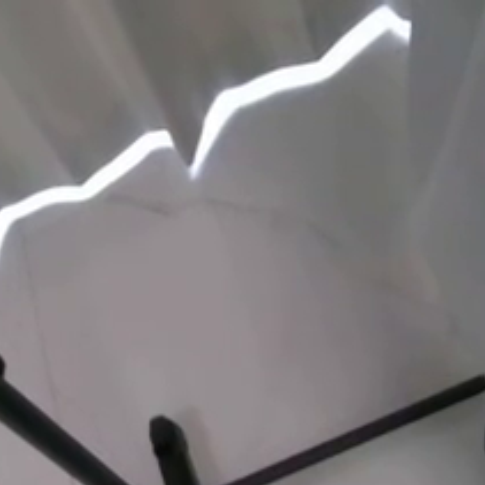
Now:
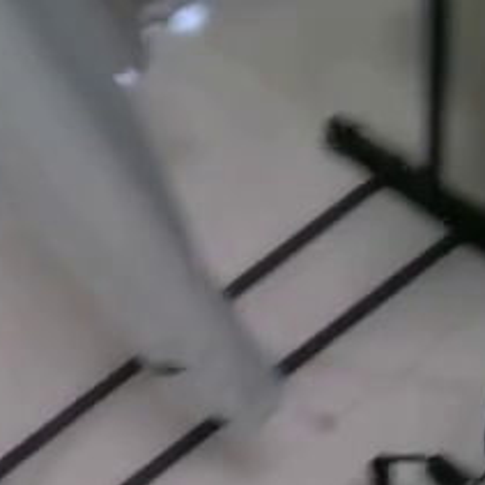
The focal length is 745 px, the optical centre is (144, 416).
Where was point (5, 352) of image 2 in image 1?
[258, 353]
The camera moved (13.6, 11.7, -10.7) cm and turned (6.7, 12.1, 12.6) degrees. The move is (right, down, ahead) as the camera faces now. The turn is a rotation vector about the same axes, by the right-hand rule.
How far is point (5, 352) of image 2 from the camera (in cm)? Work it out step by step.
In image 1: (258, 353)
Lens distortion: small
With the camera's turn undone = (258, 353) rotated by (-6.7, -12.1, -12.6) degrees = (94, 434)
Shift in x = 94 - 5 = 89 px
Pixels from centre = 94 - 144 = -50 px
Depth = (focal length × move right - pixels from centre × move ahead) / shift = (745 × 13.6 - (-50) × (-10.7)) / 89 = (10132 - 535) / 89 = 9597 / 89 = 107.8 cm
